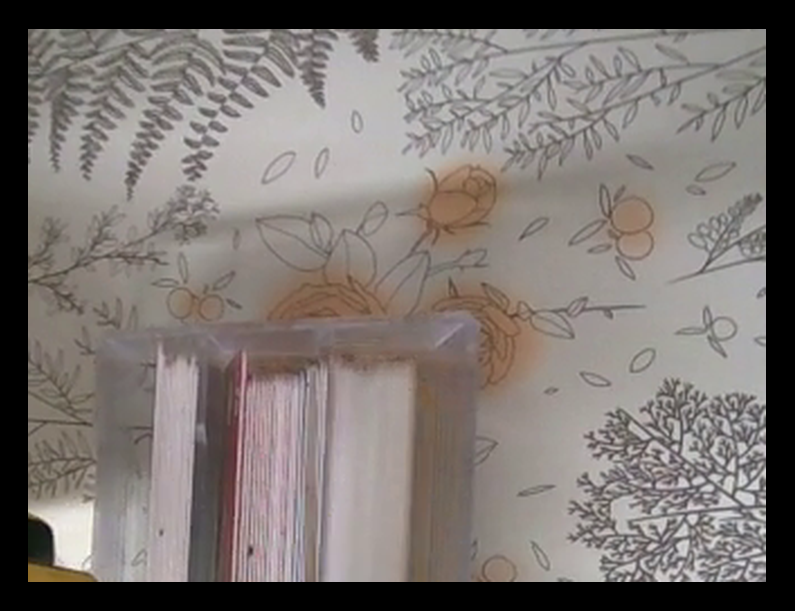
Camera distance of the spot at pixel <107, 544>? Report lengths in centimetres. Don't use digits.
Twenty-two centimetres.
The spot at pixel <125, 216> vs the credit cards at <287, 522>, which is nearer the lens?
The credit cards at <287, 522>.
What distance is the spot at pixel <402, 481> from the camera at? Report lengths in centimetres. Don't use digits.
Eighteen centimetres.
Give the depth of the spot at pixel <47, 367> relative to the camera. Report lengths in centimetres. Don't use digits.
Twenty-seven centimetres.
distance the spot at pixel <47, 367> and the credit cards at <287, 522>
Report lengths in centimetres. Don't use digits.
Thirteen centimetres.
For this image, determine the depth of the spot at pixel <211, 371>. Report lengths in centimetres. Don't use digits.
Twenty centimetres.
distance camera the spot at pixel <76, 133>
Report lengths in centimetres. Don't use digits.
Twenty-nine centimetres.
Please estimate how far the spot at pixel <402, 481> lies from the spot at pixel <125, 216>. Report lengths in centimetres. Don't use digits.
Fifteen centimetres.
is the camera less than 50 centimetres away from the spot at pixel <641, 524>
Yes.
